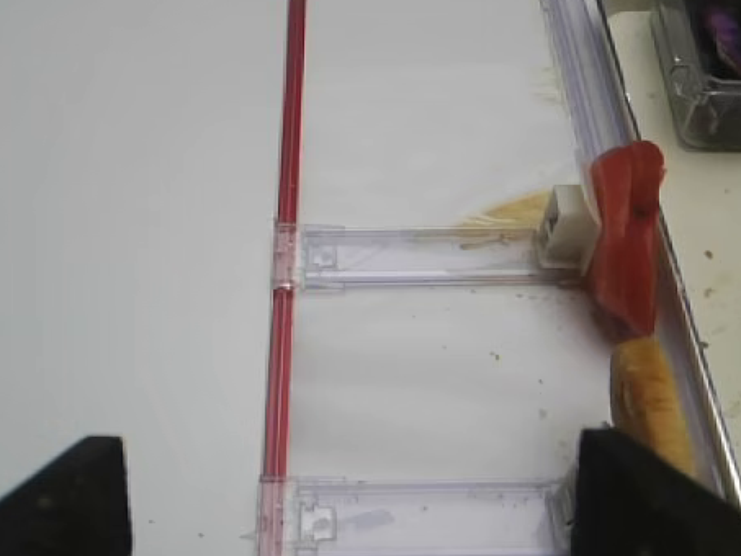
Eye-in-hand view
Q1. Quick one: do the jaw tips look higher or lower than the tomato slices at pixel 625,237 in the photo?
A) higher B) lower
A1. B

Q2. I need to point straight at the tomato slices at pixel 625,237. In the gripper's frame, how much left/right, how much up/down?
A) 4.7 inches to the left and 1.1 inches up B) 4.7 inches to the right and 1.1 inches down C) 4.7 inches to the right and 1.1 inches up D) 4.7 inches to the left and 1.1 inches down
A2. B

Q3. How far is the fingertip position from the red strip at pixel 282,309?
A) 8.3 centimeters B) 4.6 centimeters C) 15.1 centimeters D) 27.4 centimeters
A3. D

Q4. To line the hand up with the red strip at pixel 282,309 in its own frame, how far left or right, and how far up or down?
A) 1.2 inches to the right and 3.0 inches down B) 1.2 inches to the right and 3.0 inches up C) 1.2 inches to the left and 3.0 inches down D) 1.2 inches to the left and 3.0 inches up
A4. C

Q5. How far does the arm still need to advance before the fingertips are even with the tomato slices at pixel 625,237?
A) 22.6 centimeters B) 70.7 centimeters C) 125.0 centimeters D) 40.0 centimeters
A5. A

